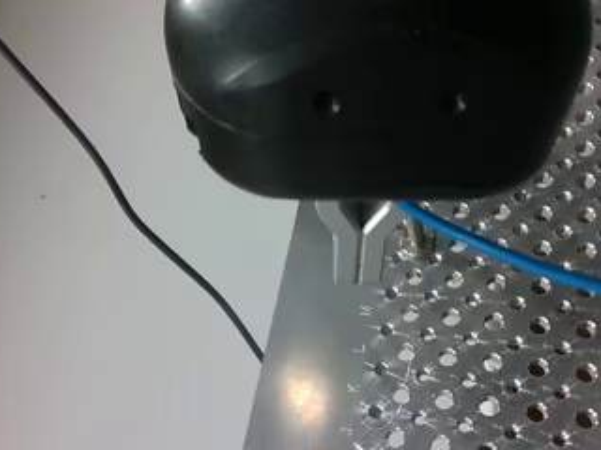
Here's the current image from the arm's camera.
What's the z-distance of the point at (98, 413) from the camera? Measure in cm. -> 105.4 centimeters
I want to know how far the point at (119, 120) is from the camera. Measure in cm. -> 132.5 centimeters
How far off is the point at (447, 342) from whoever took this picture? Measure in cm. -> 27.3 centimeters
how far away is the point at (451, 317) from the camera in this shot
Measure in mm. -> 282 millimeters
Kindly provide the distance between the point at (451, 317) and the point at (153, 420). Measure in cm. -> 86.4 centimeters
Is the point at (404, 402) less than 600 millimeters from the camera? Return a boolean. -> true
